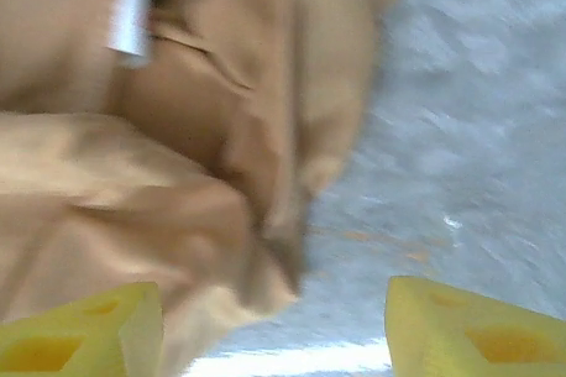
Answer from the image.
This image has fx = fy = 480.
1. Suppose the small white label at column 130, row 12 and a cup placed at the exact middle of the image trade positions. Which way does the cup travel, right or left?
left
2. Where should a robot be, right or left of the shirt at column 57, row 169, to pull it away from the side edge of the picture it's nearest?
right
